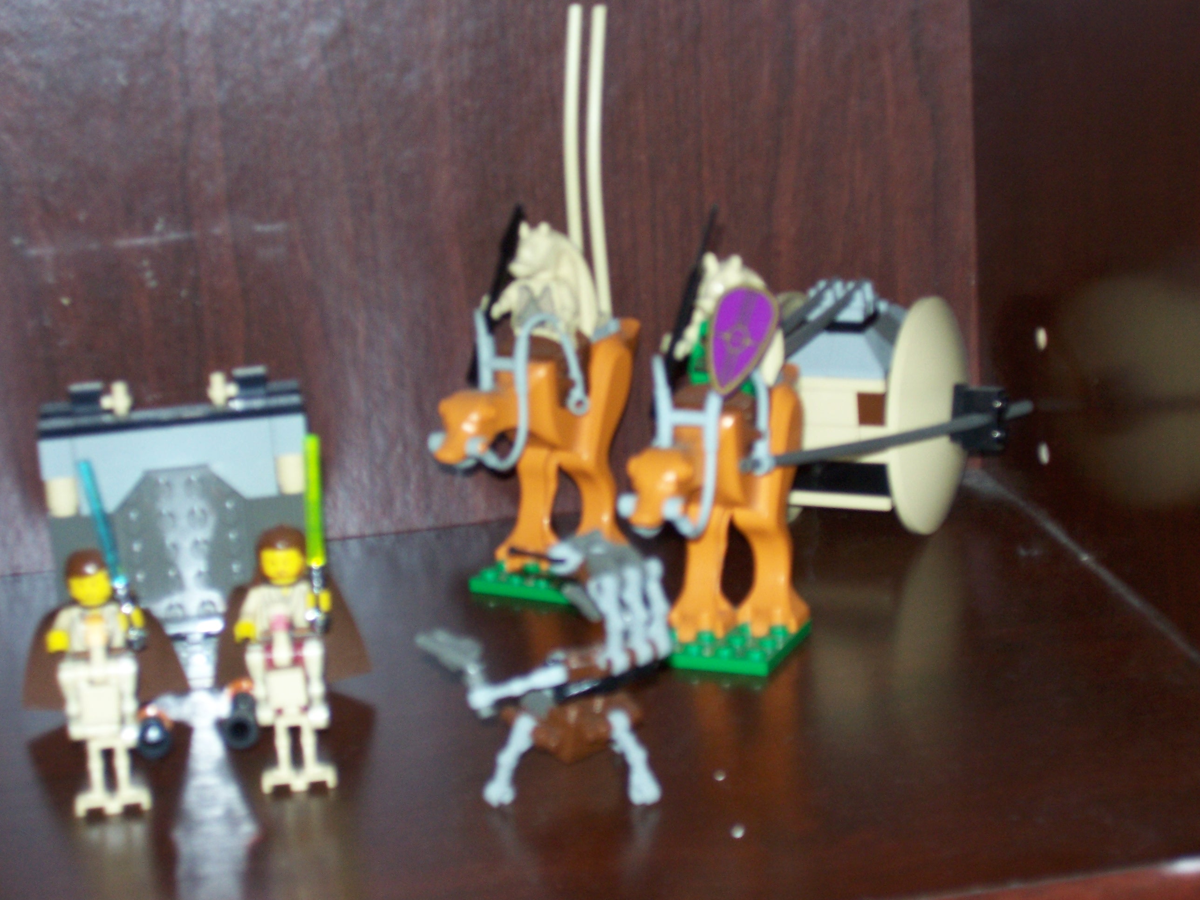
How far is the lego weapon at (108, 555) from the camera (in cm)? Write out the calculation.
Endpoints: (84, 460), (141, 649)
Physical size ~ 4.5 cm
Apparent size = sqrt((141 - 84)**2 + (649 - 460)**2) = 197 px
Focal length ~ 2830 px
Distance = focal length * physical size / apparent size = 2830 * 4.5 / 197 = 64.6 cm
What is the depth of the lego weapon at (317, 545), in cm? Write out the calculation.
Endpoints: (314, 433), (319, 632)
Physical size ~ 4.6 cm
Apparent size = sqrt((319 - 314)**2 + (632 - 433)**2) = 199 px
Distance = focal length * physical size / apparent size = 2830 * 4.6 / 199 = 65.4 cm
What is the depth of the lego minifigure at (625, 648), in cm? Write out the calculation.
Endpoints: (632, 547), (632, 802)
Physical size ~ 5.5 cm
Apparent size = 802 - 547 = 255 px
Distance = focal length * physical size / apparent size = 2830 * 5.5 / 255 = 61.0 cm
